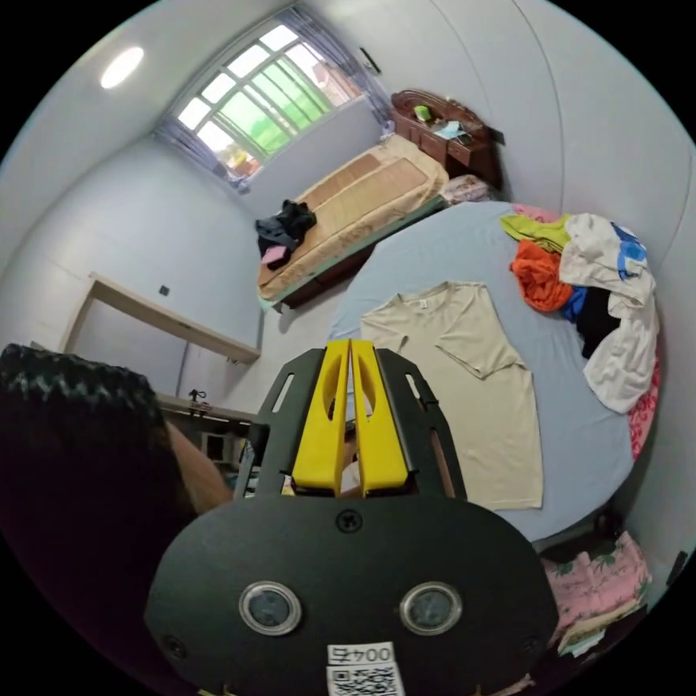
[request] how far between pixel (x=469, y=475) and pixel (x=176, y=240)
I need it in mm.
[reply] 3923
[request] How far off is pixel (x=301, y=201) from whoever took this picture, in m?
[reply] 3.076
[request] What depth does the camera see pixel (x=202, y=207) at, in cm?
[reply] 282.4
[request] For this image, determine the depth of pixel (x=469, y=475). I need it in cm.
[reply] 64.2
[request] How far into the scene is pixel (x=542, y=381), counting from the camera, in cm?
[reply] 60.9
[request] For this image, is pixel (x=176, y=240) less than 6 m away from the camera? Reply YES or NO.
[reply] YES
